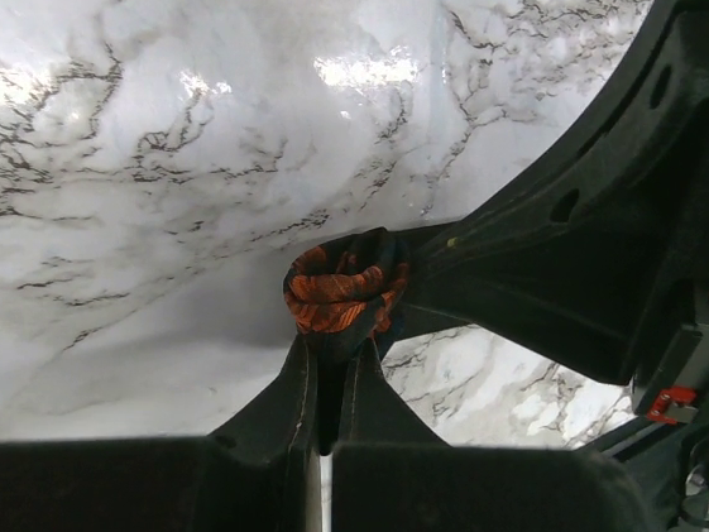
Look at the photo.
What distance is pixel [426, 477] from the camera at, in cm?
3.1 cm
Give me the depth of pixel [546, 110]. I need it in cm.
23.8 cm
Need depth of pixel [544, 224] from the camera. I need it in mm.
121 mm
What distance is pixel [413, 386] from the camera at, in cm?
23.0 cm
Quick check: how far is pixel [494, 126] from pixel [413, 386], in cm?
12.4 cm
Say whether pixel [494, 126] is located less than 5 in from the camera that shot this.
no
